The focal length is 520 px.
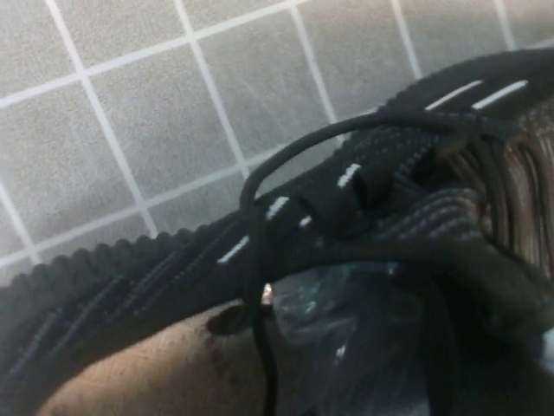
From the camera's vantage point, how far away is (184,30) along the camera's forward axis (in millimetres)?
181

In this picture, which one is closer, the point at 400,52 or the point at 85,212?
the point at 85,212

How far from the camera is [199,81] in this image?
184mm

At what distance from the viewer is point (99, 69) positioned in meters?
0.175

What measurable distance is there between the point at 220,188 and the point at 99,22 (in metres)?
0.068

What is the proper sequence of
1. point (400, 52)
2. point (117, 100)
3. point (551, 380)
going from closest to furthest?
point (551, 380) → point (117, 100) → point (400, 52)

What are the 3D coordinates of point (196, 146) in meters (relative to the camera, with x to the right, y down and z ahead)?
(-0.026, -0.024, 0.186)

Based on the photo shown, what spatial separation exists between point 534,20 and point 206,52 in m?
0.136

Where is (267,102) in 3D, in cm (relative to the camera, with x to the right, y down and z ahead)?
(-0.1, -4.1, 19.1)

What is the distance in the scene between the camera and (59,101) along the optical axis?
0.173 m

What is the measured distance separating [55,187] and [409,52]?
0.456 feet

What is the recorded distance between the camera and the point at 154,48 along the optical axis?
0.587 feet

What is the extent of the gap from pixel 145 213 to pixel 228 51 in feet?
0.211

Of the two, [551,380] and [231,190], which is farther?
[231,190]

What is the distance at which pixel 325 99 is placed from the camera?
0.644ft

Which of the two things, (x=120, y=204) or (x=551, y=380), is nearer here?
(x=551, y=380)

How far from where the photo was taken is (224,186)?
0.621 ft

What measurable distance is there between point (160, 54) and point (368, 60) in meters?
0.077

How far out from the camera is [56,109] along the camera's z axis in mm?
173

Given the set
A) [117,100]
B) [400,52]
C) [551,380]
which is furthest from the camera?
[400,52]

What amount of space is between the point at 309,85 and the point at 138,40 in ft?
0.205

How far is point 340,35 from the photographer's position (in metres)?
0.195

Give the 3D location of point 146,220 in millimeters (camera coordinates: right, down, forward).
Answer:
(-43, 2, 183)
